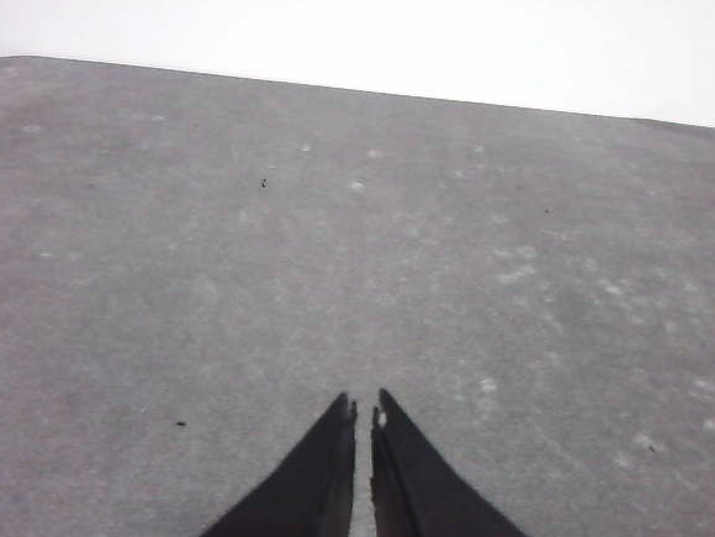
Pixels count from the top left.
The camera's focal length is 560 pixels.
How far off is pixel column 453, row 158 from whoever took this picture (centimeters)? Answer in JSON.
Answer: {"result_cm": 55.2}
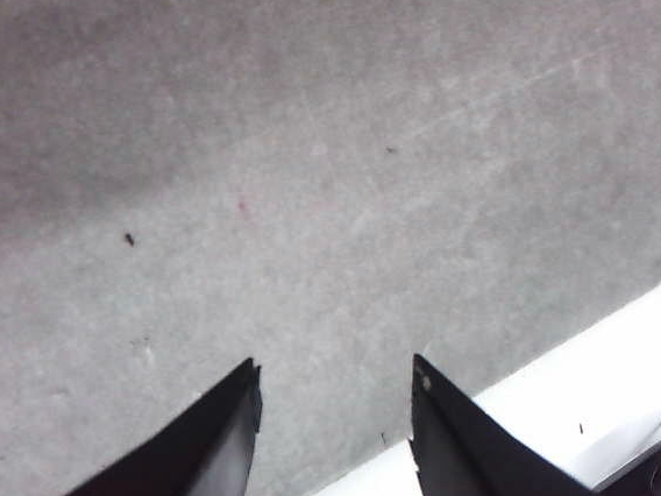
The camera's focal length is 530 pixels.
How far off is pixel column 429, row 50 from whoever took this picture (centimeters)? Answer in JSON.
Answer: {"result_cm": 22.3}
